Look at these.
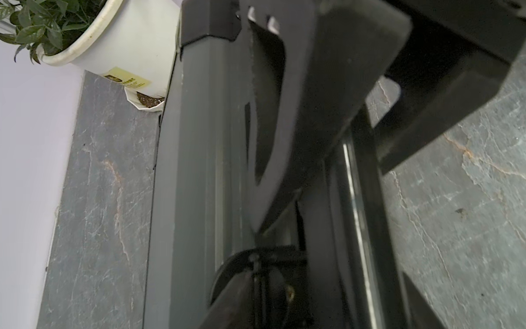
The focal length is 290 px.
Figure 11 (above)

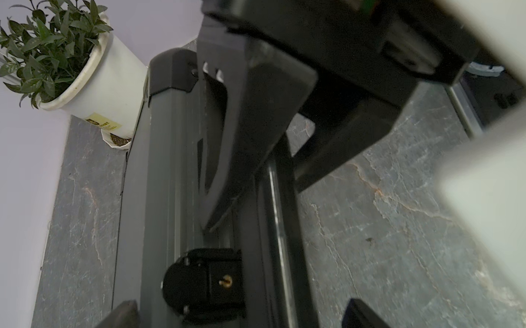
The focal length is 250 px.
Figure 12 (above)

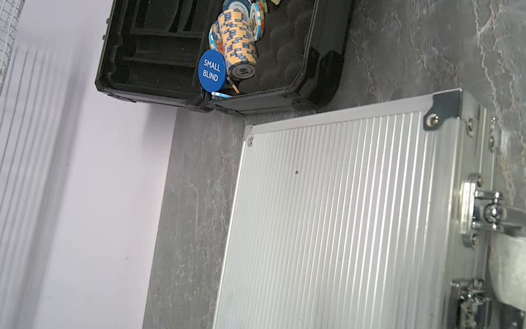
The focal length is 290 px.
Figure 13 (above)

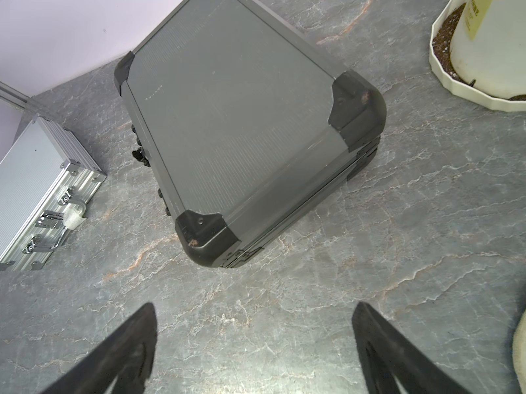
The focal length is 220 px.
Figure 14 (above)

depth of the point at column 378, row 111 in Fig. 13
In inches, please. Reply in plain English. 7.4 inches or so.
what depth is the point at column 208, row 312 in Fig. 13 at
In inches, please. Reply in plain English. The depth is 16.4 inches.
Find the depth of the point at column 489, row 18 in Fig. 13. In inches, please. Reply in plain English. It's 7.4 inches away.
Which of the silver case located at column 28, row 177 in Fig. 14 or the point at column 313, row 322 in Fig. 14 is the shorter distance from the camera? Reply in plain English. The point at column 313, row 322 in Fig. 14 is nearer.
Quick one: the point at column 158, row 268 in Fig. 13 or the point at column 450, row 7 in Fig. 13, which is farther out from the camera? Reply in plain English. The point at column 158, row 268 in Fig. 13 lies farther out.
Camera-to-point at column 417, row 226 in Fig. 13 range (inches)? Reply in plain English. The point at column 417, row 226 in Fig. 13 sits about 5.9 inches away.
